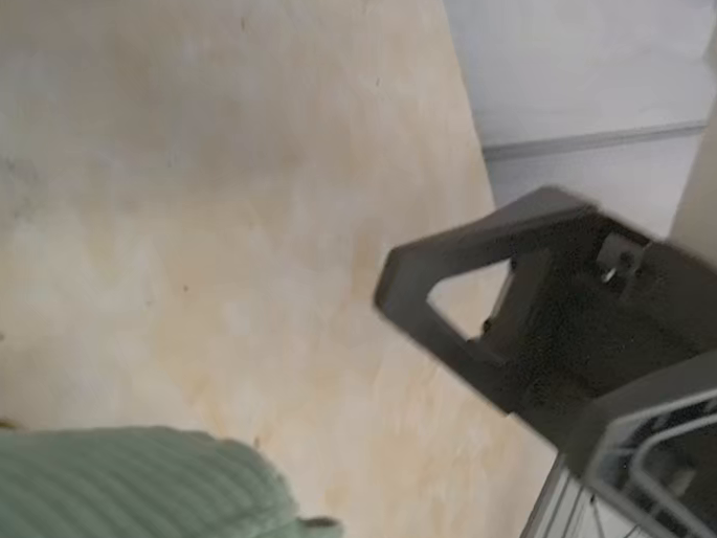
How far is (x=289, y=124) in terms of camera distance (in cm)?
39.1

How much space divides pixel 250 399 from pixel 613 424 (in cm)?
22.4

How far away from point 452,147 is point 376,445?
0.897ft

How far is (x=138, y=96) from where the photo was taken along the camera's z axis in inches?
12.07

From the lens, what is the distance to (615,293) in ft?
0.641

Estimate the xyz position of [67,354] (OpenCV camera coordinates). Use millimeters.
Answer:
(-95, 29, 252)

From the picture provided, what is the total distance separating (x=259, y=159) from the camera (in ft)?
1.194

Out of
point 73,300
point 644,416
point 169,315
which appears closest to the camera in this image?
point 644,416

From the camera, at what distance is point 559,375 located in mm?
205

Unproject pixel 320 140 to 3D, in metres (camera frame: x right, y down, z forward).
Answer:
(-0.017, -0.062, 0.413)

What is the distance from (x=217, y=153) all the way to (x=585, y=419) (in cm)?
24.9

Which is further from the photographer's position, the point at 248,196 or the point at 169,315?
the point at 248,196

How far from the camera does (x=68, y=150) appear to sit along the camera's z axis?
27.4 centimetres

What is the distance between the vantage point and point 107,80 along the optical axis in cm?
29.6

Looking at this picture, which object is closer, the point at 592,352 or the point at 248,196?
the point at 592,352

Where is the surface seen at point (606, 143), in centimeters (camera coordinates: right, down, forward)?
(23.0, -10.4, 64.1)

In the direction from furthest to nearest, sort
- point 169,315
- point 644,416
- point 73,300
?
point 169,315
point 73,300
point 644,416

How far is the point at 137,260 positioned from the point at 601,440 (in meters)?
0.211

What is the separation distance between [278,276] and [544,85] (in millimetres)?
395

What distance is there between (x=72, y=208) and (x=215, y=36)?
12.2 centimetres

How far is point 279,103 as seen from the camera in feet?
1.274

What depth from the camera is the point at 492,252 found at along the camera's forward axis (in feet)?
0.580

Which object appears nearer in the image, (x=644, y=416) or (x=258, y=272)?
(x=644, y=416)
